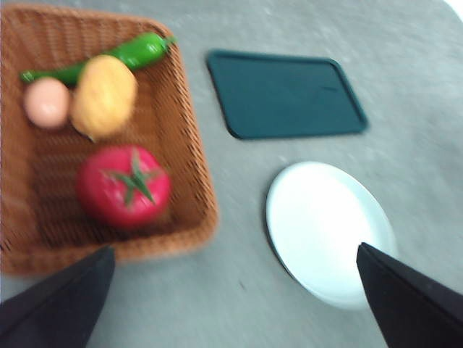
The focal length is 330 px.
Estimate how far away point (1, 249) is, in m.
0.25
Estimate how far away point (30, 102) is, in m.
0.33
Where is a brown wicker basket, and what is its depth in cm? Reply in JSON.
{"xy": [47, 232], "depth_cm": 31.9}
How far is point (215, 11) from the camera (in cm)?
58.5
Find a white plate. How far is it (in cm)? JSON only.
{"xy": [322, 213], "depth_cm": 45.4}
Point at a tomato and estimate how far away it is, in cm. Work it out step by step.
Pixel: (123, 185)
Edge pixels: (87, 213), (157, 161)
Apparent span = √((157 − 87)² + (213 − 161)²) = 87 px
Real span ≈ 8.0 cm
Distance = focal length × real span / apparent span = 330 × 8.0 / 87 = 30.3 cm
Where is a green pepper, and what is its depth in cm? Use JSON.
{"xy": [148, 47], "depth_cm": 39.6}
